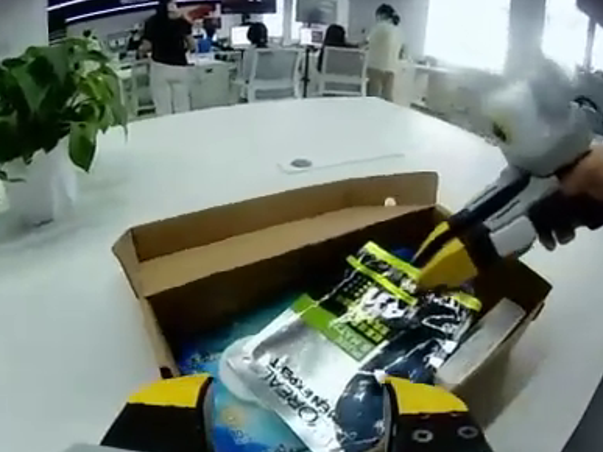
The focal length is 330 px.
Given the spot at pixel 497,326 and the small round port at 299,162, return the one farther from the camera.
The small round port at 299,162 sits farther back.
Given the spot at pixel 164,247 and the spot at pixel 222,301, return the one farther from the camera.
The spot at pixel 164,247 sits farther back.
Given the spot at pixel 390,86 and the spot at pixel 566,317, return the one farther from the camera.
The spot at pixel 390,86 sits farther back.
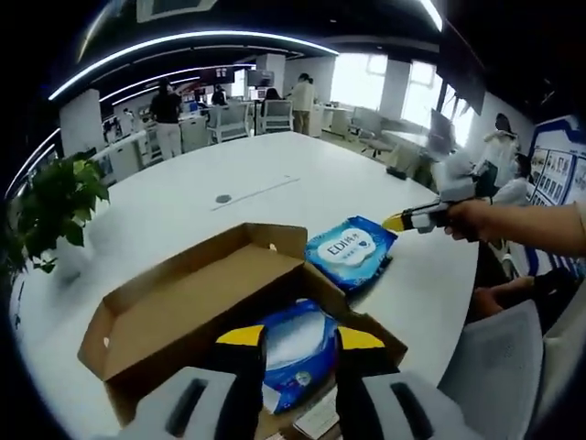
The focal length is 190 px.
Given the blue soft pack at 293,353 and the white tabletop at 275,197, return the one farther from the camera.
The white tabletop sits farther back.
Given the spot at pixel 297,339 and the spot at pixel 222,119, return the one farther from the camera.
The spot at pixel 222,119 sits farther back.
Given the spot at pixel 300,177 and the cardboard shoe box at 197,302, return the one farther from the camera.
The spot at pixel 300,177 sits farther back.
